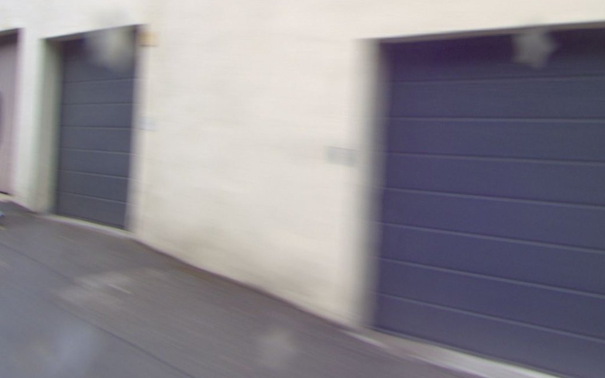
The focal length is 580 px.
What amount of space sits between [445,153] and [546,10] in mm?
1236

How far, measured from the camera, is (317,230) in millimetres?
4813

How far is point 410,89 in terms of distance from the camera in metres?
4.45

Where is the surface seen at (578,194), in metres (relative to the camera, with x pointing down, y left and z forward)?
(0.04, -1.82, 3.60)

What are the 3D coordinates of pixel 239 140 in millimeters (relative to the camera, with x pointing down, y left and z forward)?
(-432, 562, 5444)

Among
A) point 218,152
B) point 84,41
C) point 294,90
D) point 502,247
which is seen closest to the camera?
point 502,247

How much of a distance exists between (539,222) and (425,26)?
1.61 m

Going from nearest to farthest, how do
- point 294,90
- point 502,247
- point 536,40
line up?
1. point 536,40
2. point 502,247
3. point 294,90

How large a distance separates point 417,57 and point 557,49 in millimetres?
1123

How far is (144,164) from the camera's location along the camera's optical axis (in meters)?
6.56

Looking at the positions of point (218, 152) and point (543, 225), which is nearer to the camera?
point (543, 225)

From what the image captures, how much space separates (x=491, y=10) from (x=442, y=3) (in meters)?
0.41

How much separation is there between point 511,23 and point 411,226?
1.65 metres

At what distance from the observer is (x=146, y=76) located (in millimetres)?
6497

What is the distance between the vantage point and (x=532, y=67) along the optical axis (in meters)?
3.80

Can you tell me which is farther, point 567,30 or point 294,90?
point 294,90

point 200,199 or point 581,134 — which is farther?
point 200,199

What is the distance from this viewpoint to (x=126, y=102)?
7.14 m

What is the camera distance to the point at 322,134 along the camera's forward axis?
479cm

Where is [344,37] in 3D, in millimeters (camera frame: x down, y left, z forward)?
(-1181, -345, 4618)

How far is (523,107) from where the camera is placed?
150 inches

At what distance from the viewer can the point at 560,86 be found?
143 inches

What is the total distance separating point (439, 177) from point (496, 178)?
48cm
